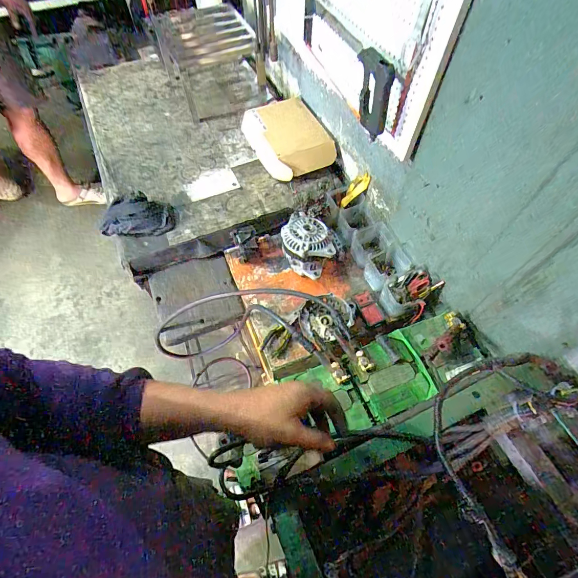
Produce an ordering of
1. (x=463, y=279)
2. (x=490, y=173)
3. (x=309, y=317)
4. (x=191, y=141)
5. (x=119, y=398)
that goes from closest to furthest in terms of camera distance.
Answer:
(x=119, y=398) < (x=490, y=173) < (x=463, y=279) < (x=309, y=317) < (x=191, y=141)

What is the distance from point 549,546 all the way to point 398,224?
2.426 feet

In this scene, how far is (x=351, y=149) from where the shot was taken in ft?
3.46

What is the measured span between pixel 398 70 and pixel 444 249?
399 millimetres

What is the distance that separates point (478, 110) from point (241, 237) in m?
0.63

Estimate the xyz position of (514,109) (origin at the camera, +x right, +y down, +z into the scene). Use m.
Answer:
(0.366, -0.290, 0.550)

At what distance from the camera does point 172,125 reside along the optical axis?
1292mm

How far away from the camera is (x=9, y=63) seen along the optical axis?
4.149ft

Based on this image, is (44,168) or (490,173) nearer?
(490,173)

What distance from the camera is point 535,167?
53.8 centimetres

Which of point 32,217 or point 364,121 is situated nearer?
point 364,121

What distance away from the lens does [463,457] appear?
1.740 feet

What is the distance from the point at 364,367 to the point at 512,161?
478 mm

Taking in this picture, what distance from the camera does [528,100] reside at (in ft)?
1.73

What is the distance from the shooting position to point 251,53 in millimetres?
1194

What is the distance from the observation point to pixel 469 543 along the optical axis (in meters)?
0.47

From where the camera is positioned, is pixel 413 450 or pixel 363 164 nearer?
pixel 413 450

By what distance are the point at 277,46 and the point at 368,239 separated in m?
0.66

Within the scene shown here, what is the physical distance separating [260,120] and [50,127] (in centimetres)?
105.8

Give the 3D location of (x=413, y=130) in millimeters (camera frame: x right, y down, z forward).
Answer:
(282, -358, 768)

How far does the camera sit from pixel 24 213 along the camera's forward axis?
5.554ft

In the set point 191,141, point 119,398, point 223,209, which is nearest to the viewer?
point 119,398

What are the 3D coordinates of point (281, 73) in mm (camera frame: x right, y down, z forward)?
(-28, -814, 1283)
